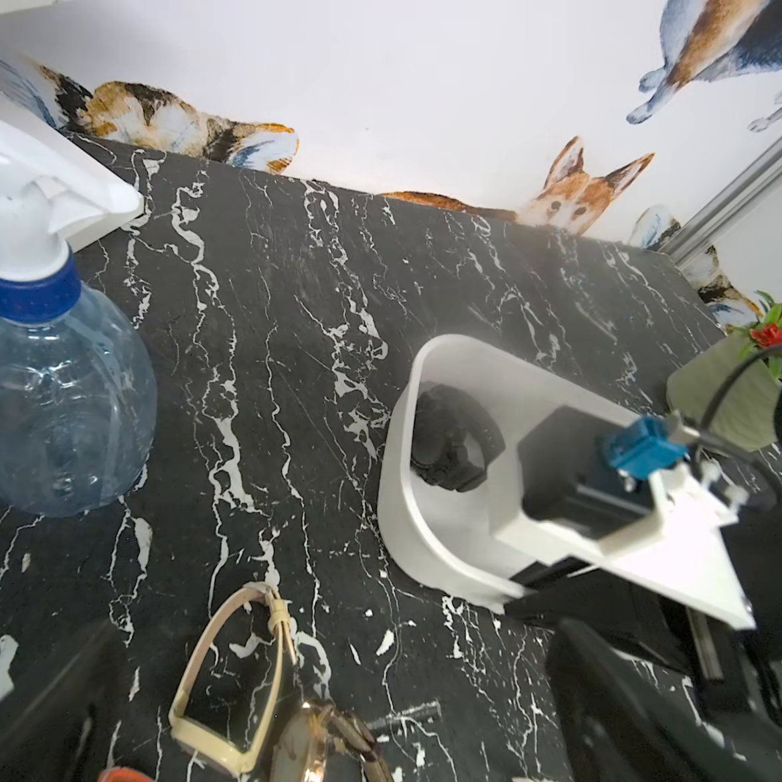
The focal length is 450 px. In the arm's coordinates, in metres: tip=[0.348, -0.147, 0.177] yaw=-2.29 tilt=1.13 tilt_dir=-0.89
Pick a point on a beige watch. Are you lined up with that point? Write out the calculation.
Beige watch: at (207, 743)
Where the gripper would land, going straight down: (225, 701)
Gap right in the image ~ -0.010 m
Gap up in the image ~ -0.016 m
Image right, in the arm's axes = (cos(yaw), sin(yaw)) = (cos(-2.29), sin(-2.29)) = (-0.659, -0.752)
Image up, in the arm's axes = (-sin(yaw), cos(yaw)) = (0.752, -0.659)
Move = gap right * image right + gap up * image up = -0.010 * (-0.659, -0.752) + (-0.016) * (0.752, -0.659) = (-0.005, 0.018) m
Target = tip + move = (0.348, -0.147) + (-0.005, 0.018) = (0.343, -0.129) m
Length of the move = sqrt((-0.005)**2 + 0.018**2) = 0.019 m
Lined up (within 0.02 m)? 0.019 < 0.02, so yes
